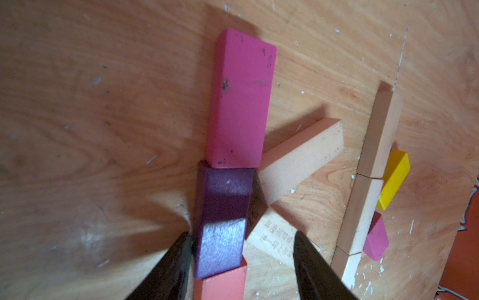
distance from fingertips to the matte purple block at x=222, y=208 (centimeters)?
2.2 cm
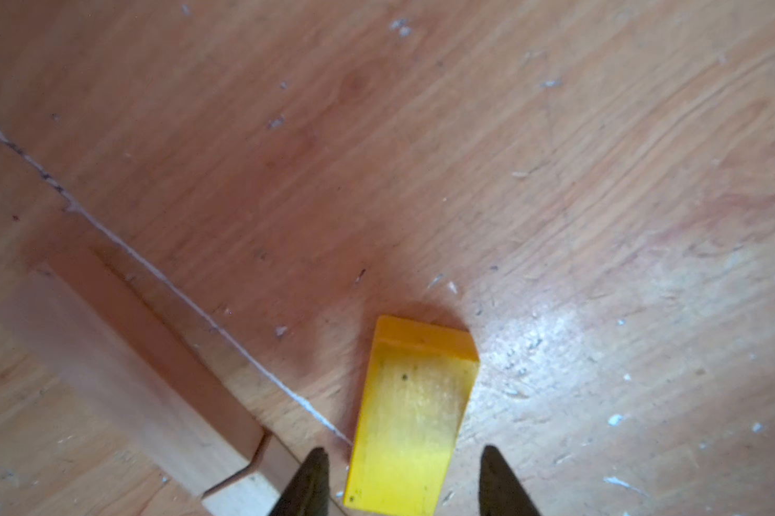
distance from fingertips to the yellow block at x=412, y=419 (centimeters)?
1.1 cm
